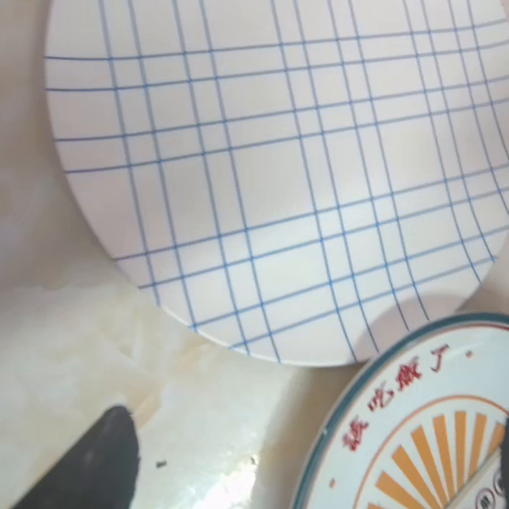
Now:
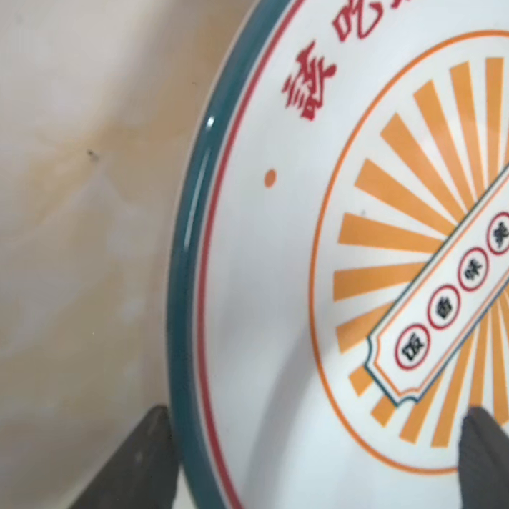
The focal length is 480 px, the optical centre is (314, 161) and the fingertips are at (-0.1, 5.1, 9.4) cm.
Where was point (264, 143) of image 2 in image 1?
[330, 465]
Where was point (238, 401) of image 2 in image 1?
out of view
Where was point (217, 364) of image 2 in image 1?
out of view
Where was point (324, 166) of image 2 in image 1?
[359, 475]
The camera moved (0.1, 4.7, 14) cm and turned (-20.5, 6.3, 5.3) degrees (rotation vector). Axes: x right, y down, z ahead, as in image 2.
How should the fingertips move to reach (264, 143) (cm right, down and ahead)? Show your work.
Match in image 1: (330, 465)
Lens distortion: small, but non-square pixels can throw off triangulation
Depth ≈ 9.6 cm
Right of the camera = (x − centre x) × depth ÷ focal length = (264 − 314) × 9.6 ÷ 480 = -1.0 cm
Down from the camera = (y − centre y) × depth ÷ focal length = (143 − 161) × 9.6 ÷ 480 = -0.4 cm
From the fingertips = (right, down, depth) − fingertips = (-1.0, -0.4, 9.6) − (-0.1, 5.1, 9.4) = (-0.9, -5.5, 0.2) cm
If I closed now, would that point be between the fingertips? no
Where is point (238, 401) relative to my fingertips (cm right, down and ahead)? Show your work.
Match in image 1: out of view, so can't triangulate
Depth ≈ 10.3 cm
Right of the camera ≈ -1.6 cm
Down from the camera ≈ 4.8 cm
From the fingertips = (right, down, depth) − fingertips = (-1.6, 4.8, 10.3) − (-0.1, 5.1, 9.4) = (-1.5, -0.3, 0.9) cm
If I closed now, would that point be between the fingertips? maybe
